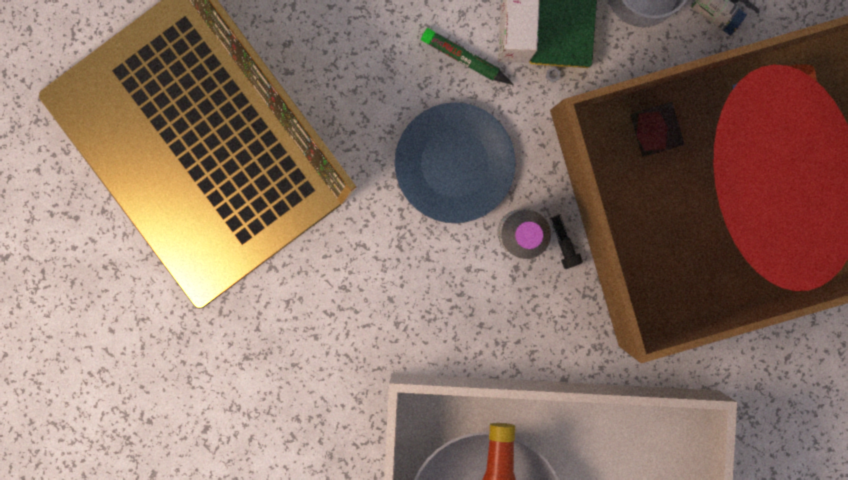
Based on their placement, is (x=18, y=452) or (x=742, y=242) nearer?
(x=742, y=242)

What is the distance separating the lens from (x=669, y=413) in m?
2.072

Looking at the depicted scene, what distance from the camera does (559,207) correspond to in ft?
6.790

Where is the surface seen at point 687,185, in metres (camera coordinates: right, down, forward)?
(0.320, -0.066, 2.066)

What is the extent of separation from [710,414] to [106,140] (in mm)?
804

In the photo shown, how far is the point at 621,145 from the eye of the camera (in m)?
2.065

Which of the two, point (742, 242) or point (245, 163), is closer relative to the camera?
point (742, 242)

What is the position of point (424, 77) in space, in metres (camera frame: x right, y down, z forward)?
(0.001, -0.197, 2.067)

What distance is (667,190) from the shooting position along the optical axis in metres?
2.066

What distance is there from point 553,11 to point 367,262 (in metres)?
0.377

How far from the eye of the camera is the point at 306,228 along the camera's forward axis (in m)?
2.059

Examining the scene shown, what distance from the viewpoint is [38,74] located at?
2068 millimetres

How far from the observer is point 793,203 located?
186.8 centimetres

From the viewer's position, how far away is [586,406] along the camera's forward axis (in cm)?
207.2

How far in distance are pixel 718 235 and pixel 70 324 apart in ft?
2.611

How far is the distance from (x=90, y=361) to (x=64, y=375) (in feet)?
0.118
